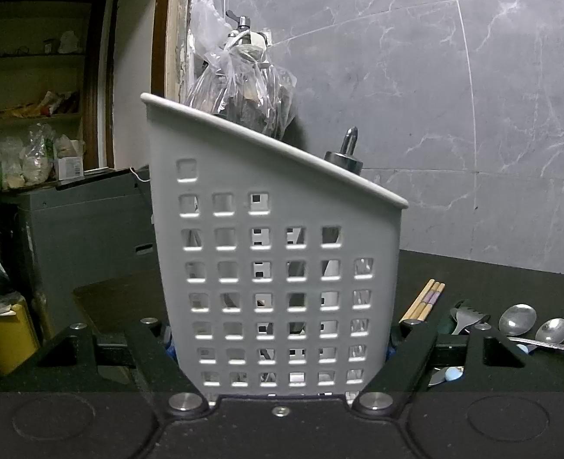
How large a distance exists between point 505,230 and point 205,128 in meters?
0.507

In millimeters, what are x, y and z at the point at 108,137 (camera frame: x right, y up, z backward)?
(-971, 515, -1588)

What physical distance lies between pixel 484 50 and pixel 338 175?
508 mm

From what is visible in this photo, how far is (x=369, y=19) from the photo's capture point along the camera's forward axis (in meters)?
0.510

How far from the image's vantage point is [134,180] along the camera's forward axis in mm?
1067

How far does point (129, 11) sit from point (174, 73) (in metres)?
1.062

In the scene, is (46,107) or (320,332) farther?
(46,107)

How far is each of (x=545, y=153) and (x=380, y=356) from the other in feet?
1.542

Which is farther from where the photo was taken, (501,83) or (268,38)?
(268,38)

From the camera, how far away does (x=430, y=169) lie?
501 millimetres

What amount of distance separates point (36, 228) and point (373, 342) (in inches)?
41.44

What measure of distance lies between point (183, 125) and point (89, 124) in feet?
6.274

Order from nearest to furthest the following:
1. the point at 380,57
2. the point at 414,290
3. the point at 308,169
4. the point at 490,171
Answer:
the point at 308,169
the point at 414,290
the point at 490,171
the point at 380,57

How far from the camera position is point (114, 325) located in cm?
29.2

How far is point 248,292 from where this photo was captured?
96mm

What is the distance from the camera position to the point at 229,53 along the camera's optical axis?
0.551 metres

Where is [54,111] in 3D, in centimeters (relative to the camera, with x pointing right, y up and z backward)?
(-127.6, 66.6, -141.6)

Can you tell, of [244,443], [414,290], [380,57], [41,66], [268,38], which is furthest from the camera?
[41,66]

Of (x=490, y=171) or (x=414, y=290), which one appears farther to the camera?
(x=490, y=171)

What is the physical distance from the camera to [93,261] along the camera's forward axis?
0.961 m

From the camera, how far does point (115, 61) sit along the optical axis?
145.4 centimetres

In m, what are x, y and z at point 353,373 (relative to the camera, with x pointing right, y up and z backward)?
(0.025, -0.050, -0.104)

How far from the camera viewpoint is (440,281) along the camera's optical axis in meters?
0.399
